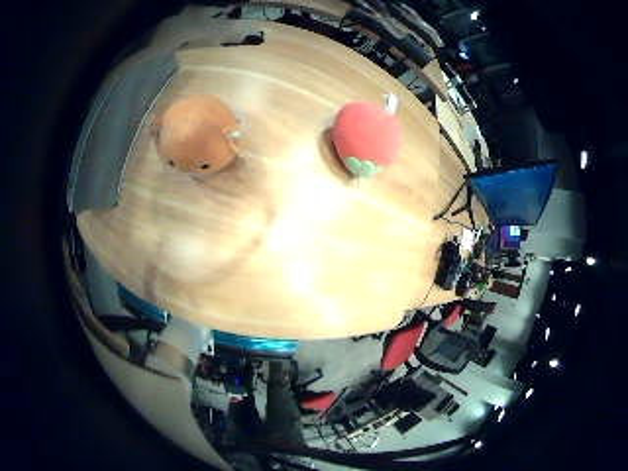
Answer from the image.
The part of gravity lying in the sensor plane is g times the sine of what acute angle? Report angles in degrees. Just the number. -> 20
